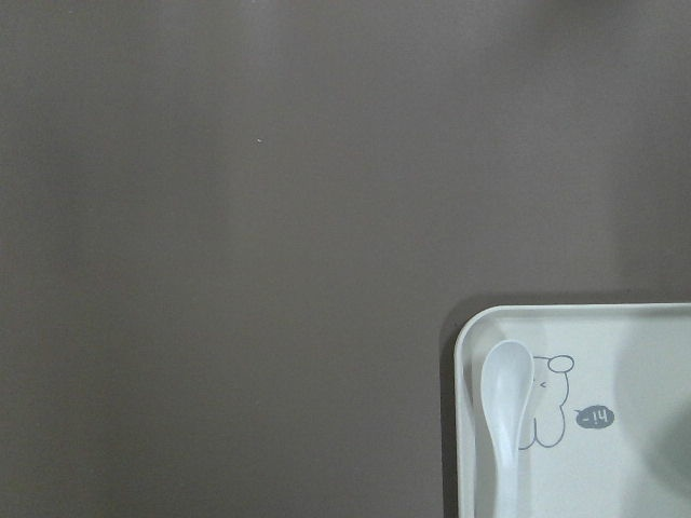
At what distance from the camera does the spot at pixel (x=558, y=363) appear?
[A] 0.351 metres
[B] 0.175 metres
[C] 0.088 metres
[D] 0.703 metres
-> [A]
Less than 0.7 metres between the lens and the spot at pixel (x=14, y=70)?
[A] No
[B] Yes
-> [B]
